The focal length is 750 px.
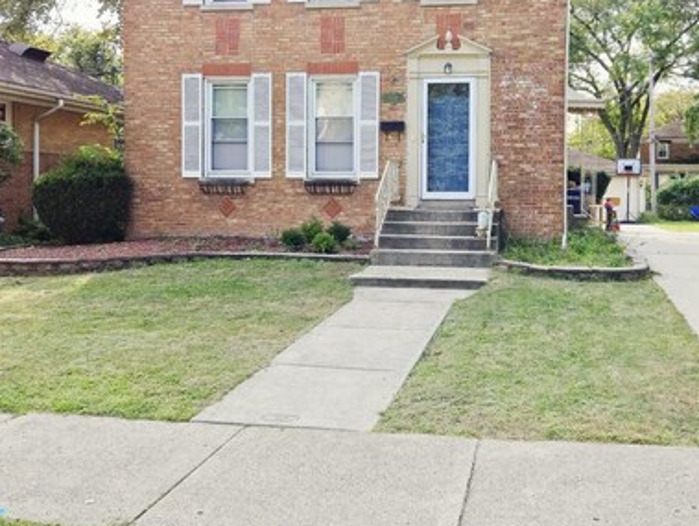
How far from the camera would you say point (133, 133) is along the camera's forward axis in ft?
46.6

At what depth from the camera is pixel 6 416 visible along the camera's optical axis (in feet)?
17.1

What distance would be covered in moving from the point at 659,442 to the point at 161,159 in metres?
11.4

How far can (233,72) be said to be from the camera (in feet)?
44.4

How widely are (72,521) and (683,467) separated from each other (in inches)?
121

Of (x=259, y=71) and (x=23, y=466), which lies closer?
(x=23, y=466)

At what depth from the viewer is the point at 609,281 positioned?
999 cm

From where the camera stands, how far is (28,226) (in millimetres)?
16454

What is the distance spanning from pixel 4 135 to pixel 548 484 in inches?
527

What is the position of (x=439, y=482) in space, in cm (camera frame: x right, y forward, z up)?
(48, 398, -113)

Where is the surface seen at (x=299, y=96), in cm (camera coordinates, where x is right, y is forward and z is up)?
(-87, 1325, 295)

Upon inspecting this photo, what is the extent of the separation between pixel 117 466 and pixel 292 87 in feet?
32.4

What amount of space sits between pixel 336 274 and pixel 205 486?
6864 millimetres

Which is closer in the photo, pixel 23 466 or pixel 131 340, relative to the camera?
pixel 23 466

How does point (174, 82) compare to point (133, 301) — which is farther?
point (174, 82)

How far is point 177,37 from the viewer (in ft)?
45.2

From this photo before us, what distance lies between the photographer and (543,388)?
5.49m

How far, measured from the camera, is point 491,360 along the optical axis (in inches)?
248

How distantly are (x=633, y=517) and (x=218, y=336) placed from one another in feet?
15.1

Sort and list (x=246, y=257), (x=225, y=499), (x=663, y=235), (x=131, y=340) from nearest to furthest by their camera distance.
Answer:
(x=225, y=499)
(x=131, y=340)
(x=246, y=257)
(x=663, y=235)

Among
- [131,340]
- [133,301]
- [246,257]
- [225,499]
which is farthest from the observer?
[246,257]

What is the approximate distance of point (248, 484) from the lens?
4.04 m

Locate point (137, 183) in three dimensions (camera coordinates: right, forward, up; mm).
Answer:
(-3896, 14283, 1494)
